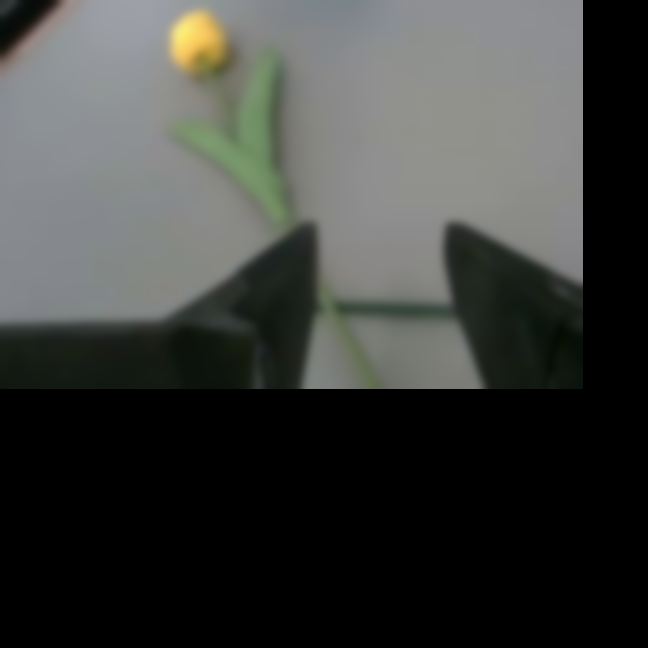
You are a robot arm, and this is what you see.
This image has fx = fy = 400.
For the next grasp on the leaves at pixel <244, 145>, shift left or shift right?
left
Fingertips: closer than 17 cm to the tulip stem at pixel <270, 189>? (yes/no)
Yes
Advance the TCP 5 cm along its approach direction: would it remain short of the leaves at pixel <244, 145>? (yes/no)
Yes
